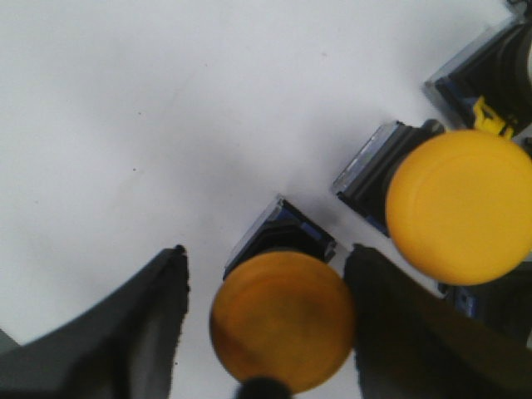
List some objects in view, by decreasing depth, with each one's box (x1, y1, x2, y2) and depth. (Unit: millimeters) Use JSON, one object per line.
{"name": "yellow plastic connector", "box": [473, 96, 515, 140], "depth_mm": 136}
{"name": "yellow round disc", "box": [210, 252, 355, 393], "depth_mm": 104}
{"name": "yellow round disc", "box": [387, 131, 532, 285], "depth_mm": 99}

